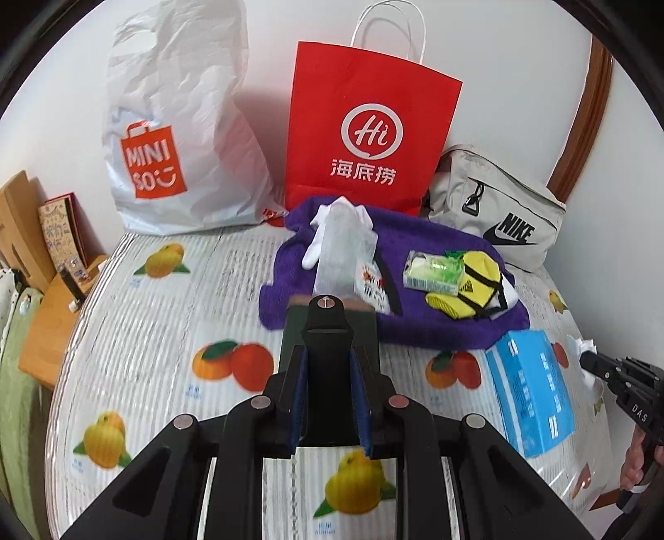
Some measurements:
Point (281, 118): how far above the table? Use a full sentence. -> Relative to the table, the height of point (281, 118) is 13.1 cm.
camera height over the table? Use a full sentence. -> The camera is 23.8 cm above the table.
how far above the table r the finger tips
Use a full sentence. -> To bring its tips level with the table, the hand must descend 11.7 cm.
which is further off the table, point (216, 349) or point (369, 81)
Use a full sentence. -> The one that's higher is point (369, 81).
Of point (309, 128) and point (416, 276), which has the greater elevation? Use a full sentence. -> Of point (309, 128) and point (416, 276), point (309, 128) is higher.
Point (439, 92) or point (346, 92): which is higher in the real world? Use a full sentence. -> Of point (439, 92) and point (346, 92), point (439, 92) is higher.
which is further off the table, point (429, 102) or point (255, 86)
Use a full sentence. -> Of point (429, 102) and point (255, 86), point (429, 102) is higher.
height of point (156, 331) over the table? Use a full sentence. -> Point (156, 331) is 0.0 cm above the table.
